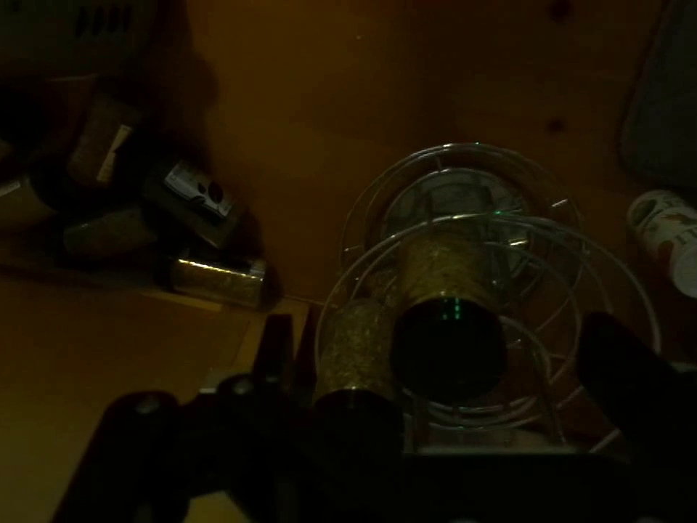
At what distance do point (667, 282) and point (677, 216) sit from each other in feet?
0.331

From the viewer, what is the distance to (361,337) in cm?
27.0

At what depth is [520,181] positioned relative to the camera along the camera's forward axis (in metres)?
0.407

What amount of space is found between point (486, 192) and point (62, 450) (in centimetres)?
33.6

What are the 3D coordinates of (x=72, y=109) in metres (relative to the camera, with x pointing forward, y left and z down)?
(0.413, 0.215, -0.119)

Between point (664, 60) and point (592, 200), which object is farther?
point (592, 200)

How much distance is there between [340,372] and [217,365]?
0.571 feet

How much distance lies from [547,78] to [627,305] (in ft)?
0.677

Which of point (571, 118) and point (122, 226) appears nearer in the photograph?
point (571, 118)

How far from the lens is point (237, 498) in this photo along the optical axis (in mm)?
113

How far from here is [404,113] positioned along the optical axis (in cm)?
39.5

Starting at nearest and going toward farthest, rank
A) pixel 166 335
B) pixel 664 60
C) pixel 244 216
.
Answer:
1. pixel 664 60
2. pixel 166 335
3. pixel 244 216

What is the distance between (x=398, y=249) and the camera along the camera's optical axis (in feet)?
0.855

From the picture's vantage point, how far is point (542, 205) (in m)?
0.414

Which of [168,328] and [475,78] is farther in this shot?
[168,328]

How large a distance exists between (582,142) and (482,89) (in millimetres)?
85

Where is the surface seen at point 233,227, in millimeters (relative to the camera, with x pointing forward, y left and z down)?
(411, 89, -26)

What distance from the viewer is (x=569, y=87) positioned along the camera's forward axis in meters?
0.377

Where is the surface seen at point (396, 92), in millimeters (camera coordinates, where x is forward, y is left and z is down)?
(389, -35, -123)

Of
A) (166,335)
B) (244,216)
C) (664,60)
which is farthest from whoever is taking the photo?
(244,216)

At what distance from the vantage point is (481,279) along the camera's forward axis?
8.88 inches

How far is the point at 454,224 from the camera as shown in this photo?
0.252 m

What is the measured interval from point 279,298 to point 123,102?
20.3 centimetres
